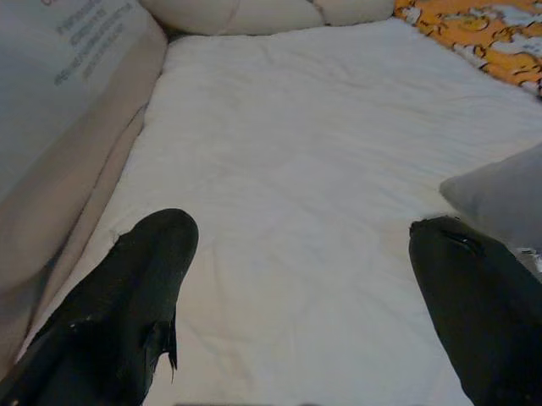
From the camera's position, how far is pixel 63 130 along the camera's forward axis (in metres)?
0.438

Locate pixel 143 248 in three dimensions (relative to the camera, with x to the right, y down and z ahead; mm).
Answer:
(-28, 9, 76)

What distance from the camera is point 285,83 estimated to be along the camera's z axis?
2.325 feet

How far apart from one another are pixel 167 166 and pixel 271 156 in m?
0.150

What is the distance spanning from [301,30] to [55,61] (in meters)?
0.717

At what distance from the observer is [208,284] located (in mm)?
338

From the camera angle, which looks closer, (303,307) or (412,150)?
(303,307)

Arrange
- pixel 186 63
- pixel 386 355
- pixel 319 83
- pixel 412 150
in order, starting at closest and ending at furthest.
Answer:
pixel 386 355 → pixel 412 150 → pixel 319 83 → pixel 186 63

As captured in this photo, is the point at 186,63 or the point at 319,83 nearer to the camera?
the point at 319,83

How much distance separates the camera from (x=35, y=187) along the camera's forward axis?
14.79 inches

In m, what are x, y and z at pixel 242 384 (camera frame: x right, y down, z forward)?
(-0.023, 0.136, 0.268)

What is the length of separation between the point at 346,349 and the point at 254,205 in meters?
0.202

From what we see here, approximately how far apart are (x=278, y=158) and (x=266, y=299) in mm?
238

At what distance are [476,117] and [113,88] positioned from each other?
612 millimetres

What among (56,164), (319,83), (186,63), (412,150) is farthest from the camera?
(186,63)

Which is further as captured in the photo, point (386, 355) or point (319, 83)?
point (319, 83)

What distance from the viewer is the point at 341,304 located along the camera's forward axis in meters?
0.317

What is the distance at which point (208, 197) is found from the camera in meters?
0.440

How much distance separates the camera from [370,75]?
73.2 centimetres

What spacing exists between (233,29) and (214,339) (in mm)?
894

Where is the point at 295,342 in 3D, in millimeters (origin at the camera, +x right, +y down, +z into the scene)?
(18, 113, 291)

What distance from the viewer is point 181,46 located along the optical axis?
0.905 m

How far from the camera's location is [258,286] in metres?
0.334
